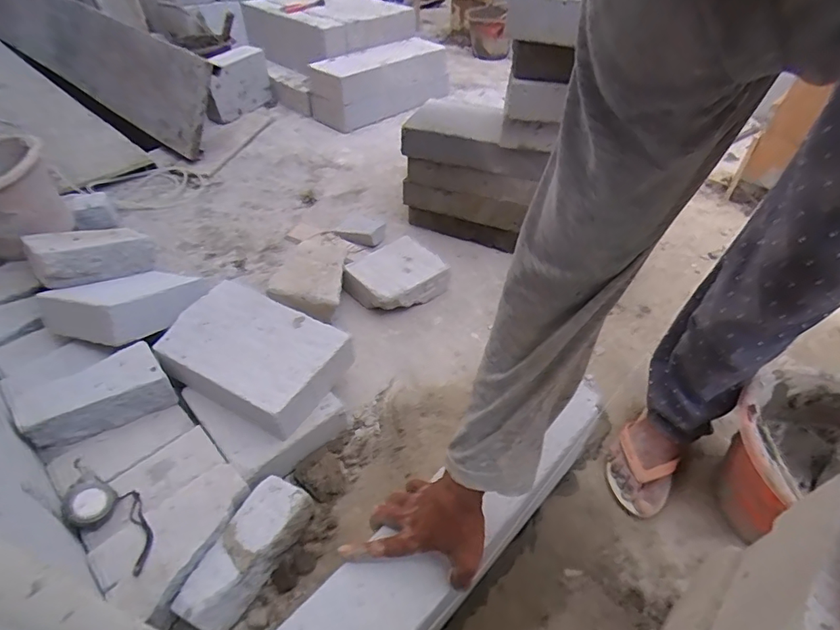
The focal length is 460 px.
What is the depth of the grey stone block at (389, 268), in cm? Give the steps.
Edge pixels: (343, 273), (450, 273)
Actual span ≈ 26.0 cm
Span in the image = 450 - 343 = 107 px
Depth = focal length * actual span / span in the image = 460 * 26.0 / 107 = 111.8 cm
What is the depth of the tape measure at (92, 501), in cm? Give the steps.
Edge pixels: (61, 503), (116, 503)
Actual span ≈ 7.8 cm
Span in the image = 116 - 61 = 55 px
Depth = focal length * actual span / span in the image = 460 * 7.8 / 55 = 65.2 cm
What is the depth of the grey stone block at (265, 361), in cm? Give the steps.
Edge pixels: (181, 313), (326, 394)
Actual span ≈ 30.2 cm
Span in the image = sqrt((326 - 181)^2 + (394 - 313)^2) = 166 px
Depth = focal length * actual span / span in the image = 460 * 30.2 / 166 = 83.7 cm
